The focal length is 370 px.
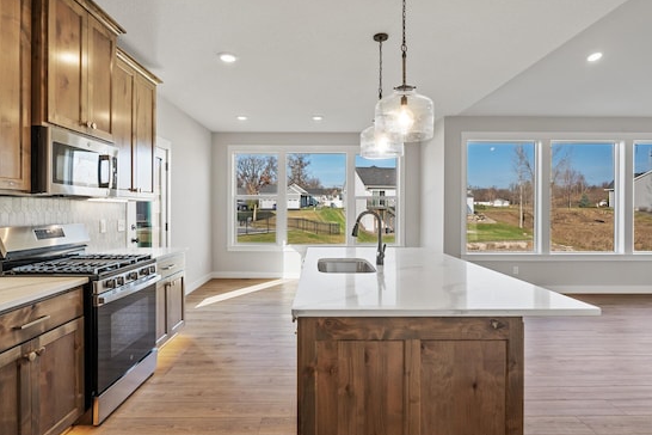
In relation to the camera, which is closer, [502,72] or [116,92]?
[116,92]

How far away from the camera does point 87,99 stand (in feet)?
7.73

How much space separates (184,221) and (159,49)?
264cm

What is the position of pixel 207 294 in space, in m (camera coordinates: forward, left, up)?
(5.17, 1.67, -1.08)

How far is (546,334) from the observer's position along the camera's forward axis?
3729 mm

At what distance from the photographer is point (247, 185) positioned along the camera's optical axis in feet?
21.2

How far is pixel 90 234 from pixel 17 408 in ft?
5.76

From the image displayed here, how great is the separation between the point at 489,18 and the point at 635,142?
4715 millimetres

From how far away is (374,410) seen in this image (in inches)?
58.1

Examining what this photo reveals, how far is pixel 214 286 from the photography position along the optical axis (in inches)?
224

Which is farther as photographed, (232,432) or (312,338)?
(232,432)

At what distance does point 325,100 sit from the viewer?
4462 millimetres

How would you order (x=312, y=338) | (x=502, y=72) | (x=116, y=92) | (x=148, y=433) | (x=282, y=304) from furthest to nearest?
(x=282, y=304)
(x=502, y=72)
(x=116, y=92)
(x=148, y=433)
(x=312, y=338)

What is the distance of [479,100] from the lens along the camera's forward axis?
15.2 feet

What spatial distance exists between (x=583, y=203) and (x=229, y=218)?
558 cm

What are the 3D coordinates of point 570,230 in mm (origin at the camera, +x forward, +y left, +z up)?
(5617, -3642, -184)

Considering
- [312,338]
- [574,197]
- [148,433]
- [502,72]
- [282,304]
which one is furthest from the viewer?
[574,197]

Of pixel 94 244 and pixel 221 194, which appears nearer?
pixel 94 244

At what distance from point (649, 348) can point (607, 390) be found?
3.95ft

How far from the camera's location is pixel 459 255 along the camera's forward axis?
5.46 meters

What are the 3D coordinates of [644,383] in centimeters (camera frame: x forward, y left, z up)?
(275, -229, -119)

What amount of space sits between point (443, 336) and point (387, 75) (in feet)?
9.19

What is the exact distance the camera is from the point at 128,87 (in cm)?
295
